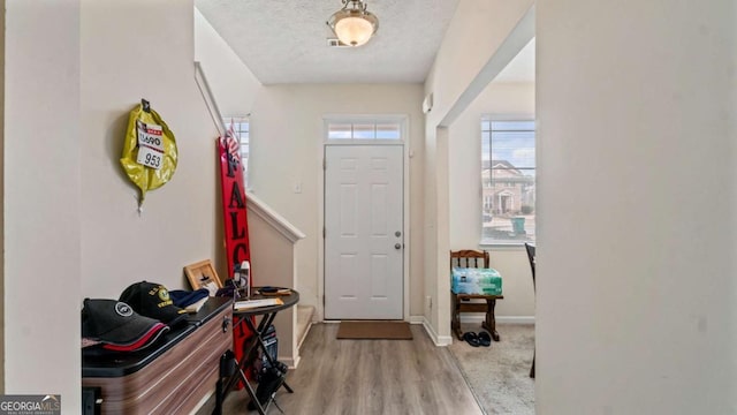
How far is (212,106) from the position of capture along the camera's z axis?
248 centimetres

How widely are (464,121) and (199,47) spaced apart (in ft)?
9.18

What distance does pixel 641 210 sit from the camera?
2.79ft

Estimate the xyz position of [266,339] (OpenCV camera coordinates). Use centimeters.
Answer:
(-75, 97, 256)

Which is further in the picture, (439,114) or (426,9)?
(439,114)

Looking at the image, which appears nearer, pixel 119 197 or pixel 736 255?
pixel 736 255

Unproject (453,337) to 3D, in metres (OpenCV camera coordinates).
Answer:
(0.86, 1.32, 3.55)

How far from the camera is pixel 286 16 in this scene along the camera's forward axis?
108 inches

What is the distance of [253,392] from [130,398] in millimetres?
1252

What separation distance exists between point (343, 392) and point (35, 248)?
2.32m

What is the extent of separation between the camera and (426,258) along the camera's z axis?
400cm

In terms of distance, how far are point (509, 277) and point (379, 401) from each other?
2.31 m

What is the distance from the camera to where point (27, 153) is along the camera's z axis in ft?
1.86

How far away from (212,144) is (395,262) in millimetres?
2442

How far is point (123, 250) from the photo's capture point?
1606 millimetres

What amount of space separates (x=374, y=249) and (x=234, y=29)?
8.62 feet

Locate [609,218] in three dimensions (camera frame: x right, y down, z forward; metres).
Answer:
(0.67, 0.03, 0.97)

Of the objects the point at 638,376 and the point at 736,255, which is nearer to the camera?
the point at 736,255

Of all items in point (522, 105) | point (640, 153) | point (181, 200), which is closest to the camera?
point (640, 153)

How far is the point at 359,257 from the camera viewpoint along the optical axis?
4.15m

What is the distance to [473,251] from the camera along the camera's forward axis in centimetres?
395

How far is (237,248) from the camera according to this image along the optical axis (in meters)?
2.65

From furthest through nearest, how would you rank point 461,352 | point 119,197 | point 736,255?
point 461,352, point 119,197, point 736,255
